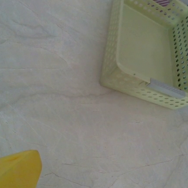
end effector approach distance the green basket at (147, 54): 36 centimetres
the green basket at (147, 54) left-right offset from the fingertips: right by 7 centimetres
